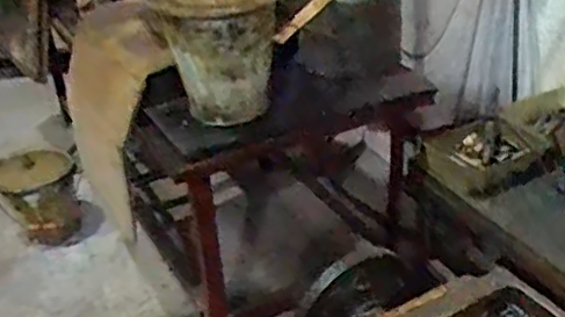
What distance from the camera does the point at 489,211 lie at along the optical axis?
5.324 feet

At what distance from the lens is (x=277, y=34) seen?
1403 mm

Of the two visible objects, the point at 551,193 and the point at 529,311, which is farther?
the point at 551,193

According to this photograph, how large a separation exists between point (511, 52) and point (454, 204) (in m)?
0.60

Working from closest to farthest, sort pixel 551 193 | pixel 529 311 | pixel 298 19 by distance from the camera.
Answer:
pixel 529 311, pixel 298 19, pixel 551 193

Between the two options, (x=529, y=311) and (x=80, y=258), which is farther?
(x=80, y=258)

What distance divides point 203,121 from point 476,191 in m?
0.65

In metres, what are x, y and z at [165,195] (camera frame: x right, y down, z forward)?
(-0.367, 0.121, 2.232)

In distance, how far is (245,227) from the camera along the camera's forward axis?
209.6cm

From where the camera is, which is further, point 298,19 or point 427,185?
point 427,185

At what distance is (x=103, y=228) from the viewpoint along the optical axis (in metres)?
2.37

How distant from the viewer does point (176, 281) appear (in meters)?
2.01

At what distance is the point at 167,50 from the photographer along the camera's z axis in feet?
5.21

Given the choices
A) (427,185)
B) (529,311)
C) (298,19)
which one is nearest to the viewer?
(529,311)

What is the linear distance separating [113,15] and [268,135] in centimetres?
71.7

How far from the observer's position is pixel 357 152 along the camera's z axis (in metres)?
2.66

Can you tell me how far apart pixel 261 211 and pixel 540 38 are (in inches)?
39.21

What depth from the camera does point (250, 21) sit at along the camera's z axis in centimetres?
133.6

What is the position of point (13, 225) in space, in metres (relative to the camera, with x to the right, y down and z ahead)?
(-0.868, 0.222, 2.307)

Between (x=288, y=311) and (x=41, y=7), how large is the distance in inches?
52.95

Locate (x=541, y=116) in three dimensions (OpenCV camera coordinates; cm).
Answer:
(65.3, -10.4, 176.0)

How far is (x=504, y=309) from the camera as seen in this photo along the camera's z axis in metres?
0.69

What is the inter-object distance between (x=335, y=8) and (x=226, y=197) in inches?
33.76
